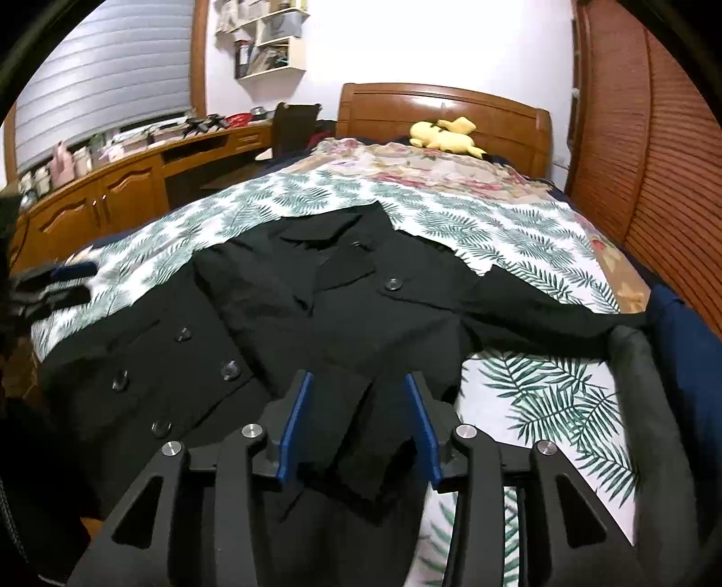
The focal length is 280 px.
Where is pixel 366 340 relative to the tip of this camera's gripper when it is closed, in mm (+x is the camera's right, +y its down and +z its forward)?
(7, 1, 179)

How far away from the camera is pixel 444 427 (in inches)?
3.20

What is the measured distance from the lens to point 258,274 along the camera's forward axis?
38.9cm

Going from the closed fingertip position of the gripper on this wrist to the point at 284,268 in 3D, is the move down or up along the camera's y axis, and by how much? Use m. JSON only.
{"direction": "up", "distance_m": 0.091}

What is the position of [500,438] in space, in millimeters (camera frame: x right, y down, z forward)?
(124, 117, 214)

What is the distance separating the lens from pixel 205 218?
66.8cm

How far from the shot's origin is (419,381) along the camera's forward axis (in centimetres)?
10.6

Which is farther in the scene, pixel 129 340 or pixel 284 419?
pixel 129 340

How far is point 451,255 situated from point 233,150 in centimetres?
161.4

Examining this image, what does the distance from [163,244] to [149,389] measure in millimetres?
458

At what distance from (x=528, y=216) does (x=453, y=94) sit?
1275 mm

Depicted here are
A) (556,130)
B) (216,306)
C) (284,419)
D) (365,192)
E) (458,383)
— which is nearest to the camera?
(284,419)

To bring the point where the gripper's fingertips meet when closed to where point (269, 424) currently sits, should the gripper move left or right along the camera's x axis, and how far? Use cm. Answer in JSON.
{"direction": "left", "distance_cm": 2.9}

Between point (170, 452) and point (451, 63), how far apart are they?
212.8 centimetres

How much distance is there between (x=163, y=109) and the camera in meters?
1.411

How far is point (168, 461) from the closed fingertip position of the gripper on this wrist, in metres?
0.089

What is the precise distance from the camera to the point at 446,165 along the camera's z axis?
1233 millimetres

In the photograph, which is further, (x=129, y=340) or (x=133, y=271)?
(x=133, y=271)

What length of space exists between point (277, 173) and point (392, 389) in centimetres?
106.7

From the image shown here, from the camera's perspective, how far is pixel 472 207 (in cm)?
75.5

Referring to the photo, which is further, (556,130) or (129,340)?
(556,130)

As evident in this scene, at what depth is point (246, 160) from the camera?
1.620 metres

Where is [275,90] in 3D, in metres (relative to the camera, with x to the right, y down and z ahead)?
(-0.717, -1.844, 1.939)

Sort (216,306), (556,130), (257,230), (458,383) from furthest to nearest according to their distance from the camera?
1. (556,130)
2. (257,230)
3. (216,306)
4. (458,383)

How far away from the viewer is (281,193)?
32.37 inches

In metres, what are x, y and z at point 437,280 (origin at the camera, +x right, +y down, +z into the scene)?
(0.113, -0.034, 0.404)

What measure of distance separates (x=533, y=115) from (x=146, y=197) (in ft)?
7.246
